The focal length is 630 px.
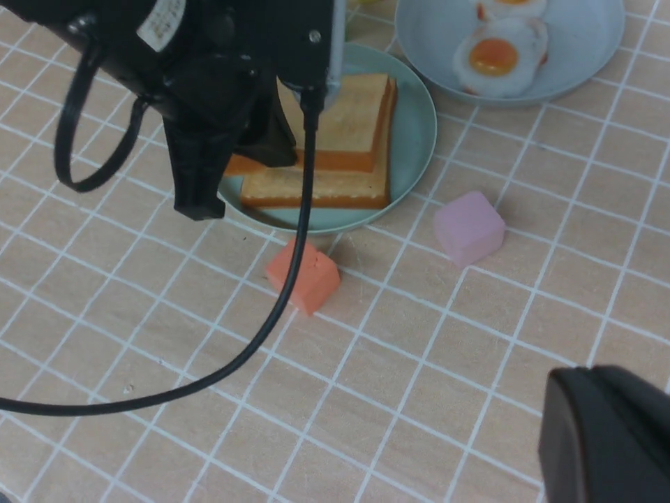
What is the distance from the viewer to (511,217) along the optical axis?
0.470m

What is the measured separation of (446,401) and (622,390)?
32.1cm

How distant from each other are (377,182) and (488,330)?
0.134 meters

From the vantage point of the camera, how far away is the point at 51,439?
435mm

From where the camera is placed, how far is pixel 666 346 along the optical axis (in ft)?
1.340

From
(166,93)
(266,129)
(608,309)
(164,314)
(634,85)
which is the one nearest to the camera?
(166,93)

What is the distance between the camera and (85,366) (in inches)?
18.04

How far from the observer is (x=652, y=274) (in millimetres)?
434

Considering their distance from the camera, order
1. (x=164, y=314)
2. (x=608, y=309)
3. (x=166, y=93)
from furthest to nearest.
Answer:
1. (x=164, y=314)
2. (x=608, y=309)
3. (x=166, y=93)

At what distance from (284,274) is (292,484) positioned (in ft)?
0.446

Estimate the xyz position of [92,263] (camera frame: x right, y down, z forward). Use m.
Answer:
(-0.190, 0.010, 0.498)

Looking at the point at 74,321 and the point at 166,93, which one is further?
the point at 74,321

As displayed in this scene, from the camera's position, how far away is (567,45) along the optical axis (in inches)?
21.15

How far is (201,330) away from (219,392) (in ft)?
0.166

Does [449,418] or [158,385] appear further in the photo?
[158,385]

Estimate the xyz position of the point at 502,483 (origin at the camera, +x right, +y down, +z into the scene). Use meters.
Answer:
(0.101, 0.139, 0.379)

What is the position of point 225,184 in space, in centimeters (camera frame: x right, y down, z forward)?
(-8.7, -5.3, 50.4)

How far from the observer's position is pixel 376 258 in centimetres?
46.8

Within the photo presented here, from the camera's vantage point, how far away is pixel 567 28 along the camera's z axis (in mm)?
547

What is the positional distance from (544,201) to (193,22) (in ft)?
0.945

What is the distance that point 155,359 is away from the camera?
45.3 centimetres

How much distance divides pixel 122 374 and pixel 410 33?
365 millimetres

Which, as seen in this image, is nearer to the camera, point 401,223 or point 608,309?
point 608,309
